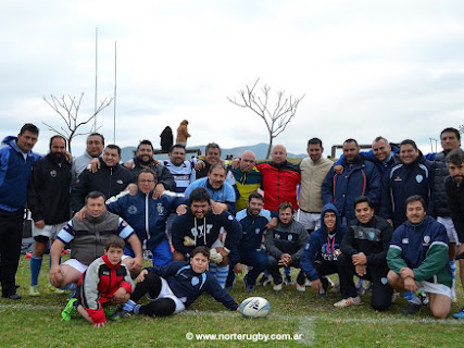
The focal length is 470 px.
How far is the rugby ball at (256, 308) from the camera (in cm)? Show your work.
Edges: (239, 307), (270, 307)
Real size ≈ 32.8 cm
Apparent size = 270 − 239 = 31 px
Distance from the camera = focal length × real size ÷ apparent size = 470 × 32.8 ÷ 31 = 497.3 cm
